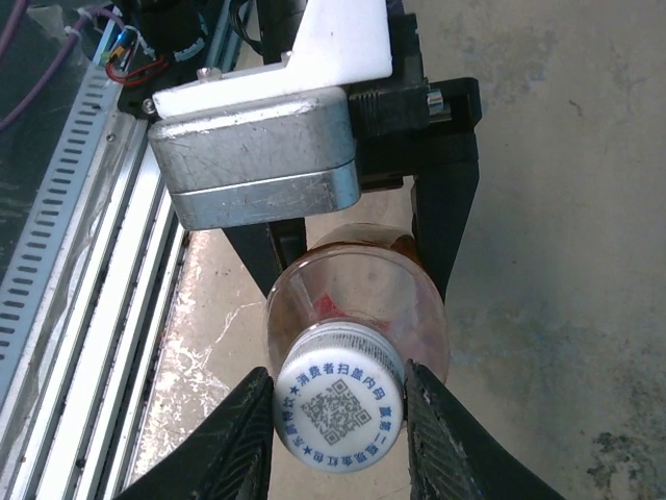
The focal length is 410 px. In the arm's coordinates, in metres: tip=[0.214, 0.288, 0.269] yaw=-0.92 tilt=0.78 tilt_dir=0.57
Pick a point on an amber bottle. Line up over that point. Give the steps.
Amber bottle: at (354, 297)
Going straight down, the gripper lands at: (339, 386)
Offset right in the picture ≈ 0.007 m
Offset up in the picture ≈ 0.025 m
Picture right, in the arm's axes = (cos(yaw), sin(yaw)) = (cos(-0.92), sin(-0.92)) = (0.606, -0.796)
Picture up, in the arm's axes = (-sin(yaw), cos(yaw)) = (0.796, 0.606)
Move = offset right × picture right + offset up × picture up = 0.007 × (0.606, -0.796) + 0.025 × (0.796, 0.606) = (0.024, 0.010) m
New position = tip + move = (0.214, 0.288) + (0.024, 0.010) = (0.238, 0.298) m
Length of the move = √(0.024² + 0.010²) = 0.026 m
Already lined up (within 0.02 m)? 0.026 ≥ 0.02, so no
